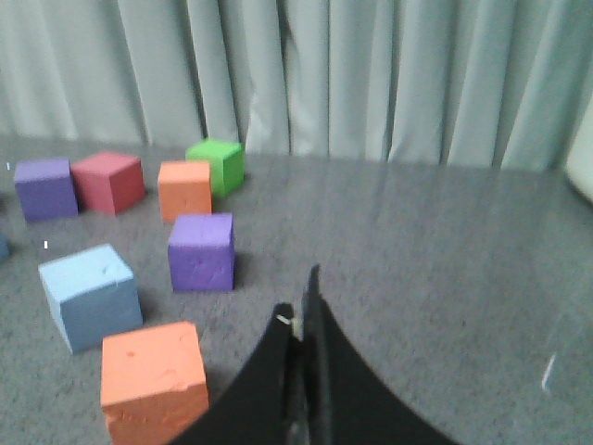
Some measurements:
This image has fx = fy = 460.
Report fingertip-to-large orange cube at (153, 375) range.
about 0.21 m

